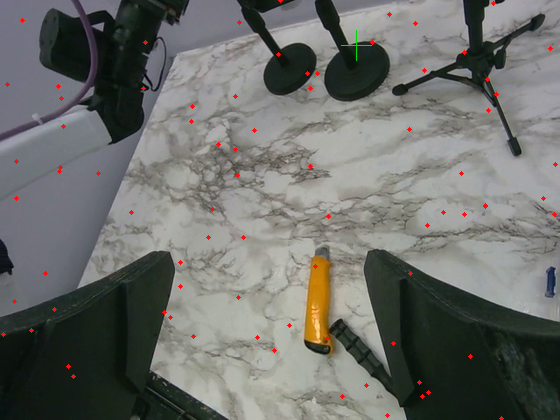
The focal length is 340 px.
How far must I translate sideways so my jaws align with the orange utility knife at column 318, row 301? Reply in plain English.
Maybe 5.4 cm to the right.

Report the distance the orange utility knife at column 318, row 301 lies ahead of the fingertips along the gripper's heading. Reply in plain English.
11.8 cm from the fingertips.

